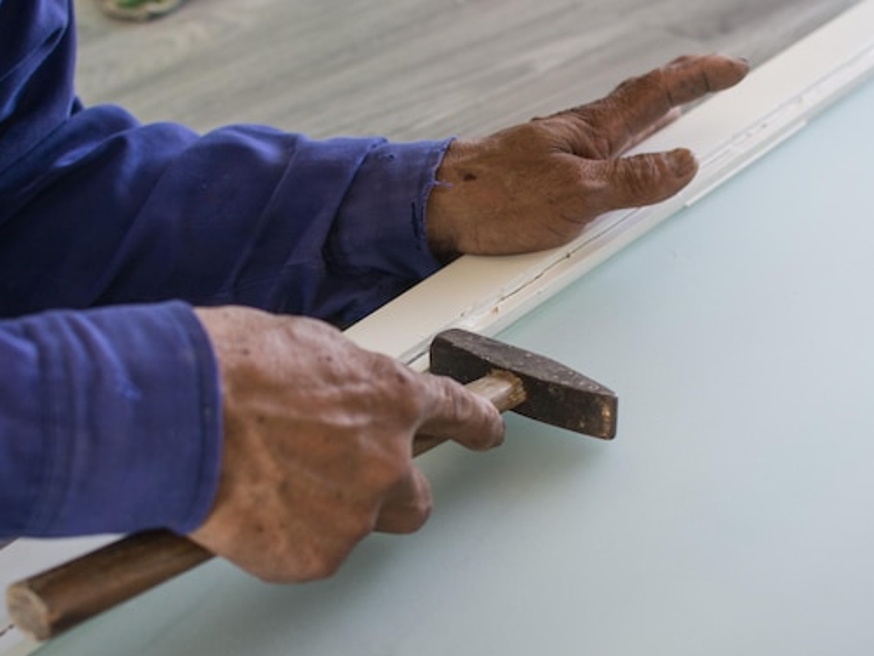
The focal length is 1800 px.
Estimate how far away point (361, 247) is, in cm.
108.9
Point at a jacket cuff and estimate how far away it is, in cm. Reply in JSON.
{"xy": [127, 420], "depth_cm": 76.5}
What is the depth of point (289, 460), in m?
0.802
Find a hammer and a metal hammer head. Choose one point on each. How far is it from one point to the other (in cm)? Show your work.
Hammer: at (180, 555), depth ≈ 80.1 cm
Metal hammer head: at (535, 378), depth ≈ 94.4 cm
Gap in the image plane ≈ 19.0 cm
Depth gap = 94.4 - 80.1 = 14.3 cm
Distance = sqrt(gap in the image plane^2 + depth gap^2) = sqrt(19.0^2 + 14.3^2) = 23.8 cm
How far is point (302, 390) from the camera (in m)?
0.809
